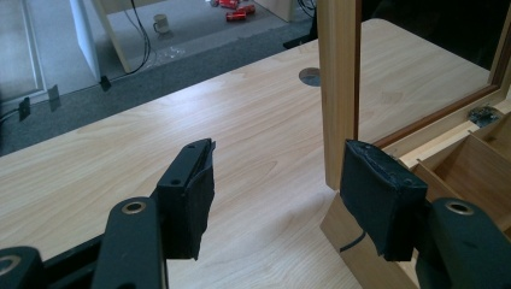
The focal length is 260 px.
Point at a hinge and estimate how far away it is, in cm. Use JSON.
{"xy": [482, 114], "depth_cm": 25.8}
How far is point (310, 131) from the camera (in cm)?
34.1
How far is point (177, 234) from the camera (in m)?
0.074
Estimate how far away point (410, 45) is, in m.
0.474
